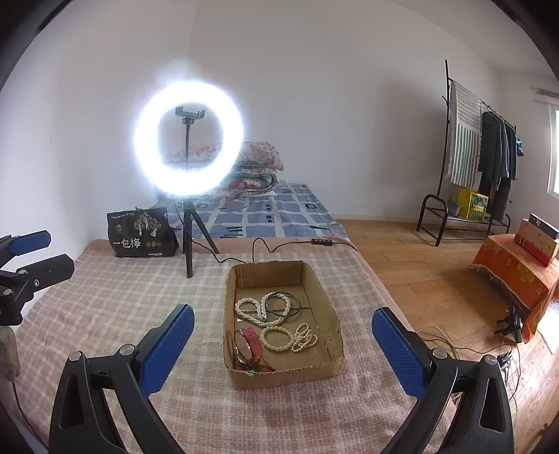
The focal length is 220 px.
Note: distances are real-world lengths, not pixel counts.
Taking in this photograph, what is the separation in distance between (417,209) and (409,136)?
766 millimetres

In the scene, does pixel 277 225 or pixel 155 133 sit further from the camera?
pixel 277 225

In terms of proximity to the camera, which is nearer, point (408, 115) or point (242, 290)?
point (242, 290)

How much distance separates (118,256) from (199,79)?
1513 millimetres

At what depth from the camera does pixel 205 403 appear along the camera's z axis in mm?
234

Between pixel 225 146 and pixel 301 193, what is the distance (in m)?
1.016

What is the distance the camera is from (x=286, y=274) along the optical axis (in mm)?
485

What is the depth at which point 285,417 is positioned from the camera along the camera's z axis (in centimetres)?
22.6

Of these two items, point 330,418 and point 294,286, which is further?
point 294,286

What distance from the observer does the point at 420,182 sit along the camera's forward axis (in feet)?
5.780

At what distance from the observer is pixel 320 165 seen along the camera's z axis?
1674 mm

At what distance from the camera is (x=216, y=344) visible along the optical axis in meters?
0.336

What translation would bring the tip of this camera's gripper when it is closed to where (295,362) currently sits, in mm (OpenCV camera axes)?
(22, 156, 178)

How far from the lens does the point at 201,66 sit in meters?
1.201

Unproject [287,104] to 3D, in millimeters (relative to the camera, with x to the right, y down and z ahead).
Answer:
(49, -1071, 1427)

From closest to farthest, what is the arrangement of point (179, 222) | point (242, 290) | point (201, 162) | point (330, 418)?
1. point (330, 418)
2. point (242, 290)
3. point (179, 222)
4. point (201, 162)

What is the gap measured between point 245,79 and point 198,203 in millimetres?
1080

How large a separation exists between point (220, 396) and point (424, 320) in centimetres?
92.8

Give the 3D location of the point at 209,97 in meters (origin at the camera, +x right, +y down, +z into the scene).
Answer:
(-0.154, -0.312, 0.369)

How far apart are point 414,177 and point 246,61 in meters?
1.832

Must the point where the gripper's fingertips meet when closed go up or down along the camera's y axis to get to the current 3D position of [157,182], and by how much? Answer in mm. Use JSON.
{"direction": "up", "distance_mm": 187}

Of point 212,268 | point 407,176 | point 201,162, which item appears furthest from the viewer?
point 407,176

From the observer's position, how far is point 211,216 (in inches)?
37.14

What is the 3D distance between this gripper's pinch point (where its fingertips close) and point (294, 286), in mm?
367

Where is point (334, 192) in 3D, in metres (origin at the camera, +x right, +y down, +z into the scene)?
(0.466, -0.434, 1.791)

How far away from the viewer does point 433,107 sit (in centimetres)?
139.9

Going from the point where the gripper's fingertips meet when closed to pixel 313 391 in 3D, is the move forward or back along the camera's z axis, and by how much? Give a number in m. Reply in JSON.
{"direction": "forward", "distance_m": 0.135}
